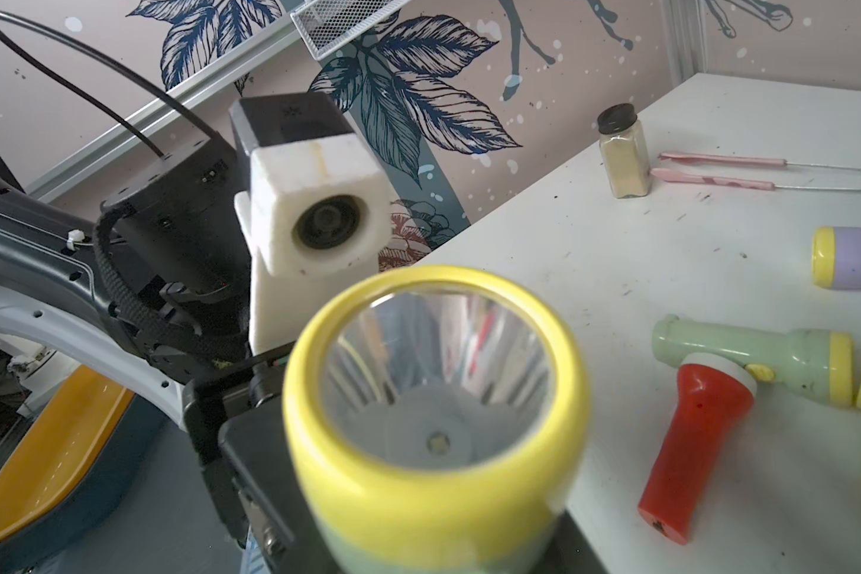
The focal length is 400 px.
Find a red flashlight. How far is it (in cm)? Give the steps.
Location: (715, 384)
Edge pixels: (650, 523), (728, 360)
Size in the image = sqrt((728 - 650)^2 + (523 - 360)^2) = 181 px
True size: about 11.7 cm
Depth = focal length * true size / size in the image = 400 * 11.7 / 181 = 25.9 cm
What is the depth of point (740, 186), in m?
0.44
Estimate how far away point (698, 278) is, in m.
0.39
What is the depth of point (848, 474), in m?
0.25
